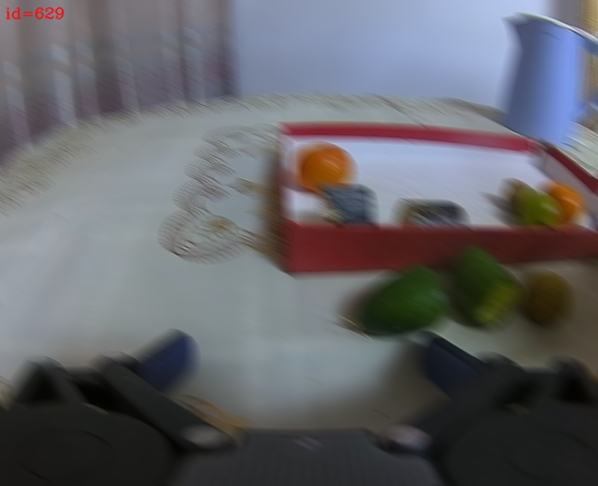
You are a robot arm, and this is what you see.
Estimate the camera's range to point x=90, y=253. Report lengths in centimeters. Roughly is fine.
21 cm.

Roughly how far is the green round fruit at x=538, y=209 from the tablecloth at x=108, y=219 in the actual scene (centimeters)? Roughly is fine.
33 cm.

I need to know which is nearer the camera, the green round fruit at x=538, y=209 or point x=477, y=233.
Point x=477, y=233.

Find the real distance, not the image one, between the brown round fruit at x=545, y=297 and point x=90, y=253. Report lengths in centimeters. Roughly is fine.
29 cm.

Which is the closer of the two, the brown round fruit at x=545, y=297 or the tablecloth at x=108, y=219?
The brown round fruit.

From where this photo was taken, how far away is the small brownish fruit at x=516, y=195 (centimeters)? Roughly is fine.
24 cm.

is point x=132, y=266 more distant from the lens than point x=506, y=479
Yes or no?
Yes.

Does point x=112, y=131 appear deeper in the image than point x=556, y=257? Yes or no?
Yes.

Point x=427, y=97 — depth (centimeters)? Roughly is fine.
105 cm.

